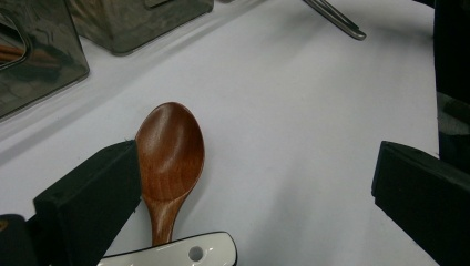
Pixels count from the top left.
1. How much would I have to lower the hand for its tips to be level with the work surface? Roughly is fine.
44 mm
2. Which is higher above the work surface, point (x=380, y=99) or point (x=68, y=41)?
point (x=68, y=41)
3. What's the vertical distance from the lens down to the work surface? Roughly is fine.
134 mm
